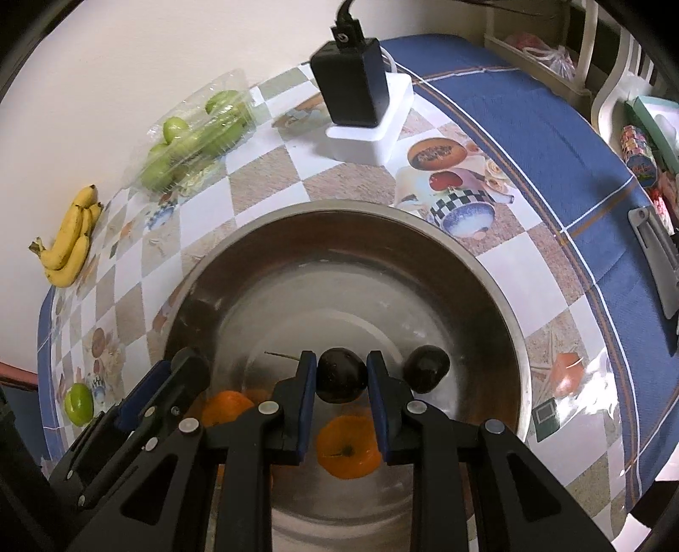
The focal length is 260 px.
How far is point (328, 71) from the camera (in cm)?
12.3
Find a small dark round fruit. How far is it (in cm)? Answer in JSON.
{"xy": [343, 372], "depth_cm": 11.3}
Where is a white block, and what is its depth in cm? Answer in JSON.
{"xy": [350, 144], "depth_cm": 17.9}
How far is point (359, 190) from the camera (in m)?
0.190
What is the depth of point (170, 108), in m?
0.265
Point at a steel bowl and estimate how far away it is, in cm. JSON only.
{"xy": [359, 277], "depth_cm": 16.6}
